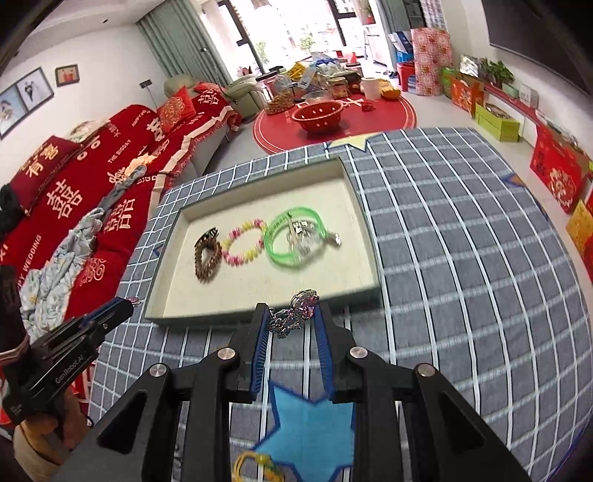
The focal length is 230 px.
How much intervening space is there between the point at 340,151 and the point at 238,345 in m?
0.386

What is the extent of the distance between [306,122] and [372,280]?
1.997 feet

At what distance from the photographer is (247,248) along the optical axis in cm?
29.9

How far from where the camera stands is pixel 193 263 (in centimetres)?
32.1

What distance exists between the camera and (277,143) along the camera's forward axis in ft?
2.434

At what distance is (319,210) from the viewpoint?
0.298 meters

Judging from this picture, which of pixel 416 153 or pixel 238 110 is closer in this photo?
pixel 416 153

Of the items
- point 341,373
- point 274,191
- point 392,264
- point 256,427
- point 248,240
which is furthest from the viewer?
point 274,191

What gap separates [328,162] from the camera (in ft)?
1.018

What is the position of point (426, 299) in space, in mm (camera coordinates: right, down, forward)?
(131, 44, 188)

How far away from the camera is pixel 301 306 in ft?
0.411

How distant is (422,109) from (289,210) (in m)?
2.004

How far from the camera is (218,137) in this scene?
176.2 cm

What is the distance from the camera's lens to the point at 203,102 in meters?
1.636

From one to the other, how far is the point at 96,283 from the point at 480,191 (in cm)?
113.8

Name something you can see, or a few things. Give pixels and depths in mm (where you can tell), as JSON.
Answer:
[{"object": "yellow tassel charm", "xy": [255, 463]}, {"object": "tray", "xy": [247, 290], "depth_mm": 260}, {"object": "blue star", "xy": [309, 433], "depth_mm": 153}]

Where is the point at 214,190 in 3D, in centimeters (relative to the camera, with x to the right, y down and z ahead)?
(-15.6, -12.9, 44.1)

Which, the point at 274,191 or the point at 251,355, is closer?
the point at 251,355
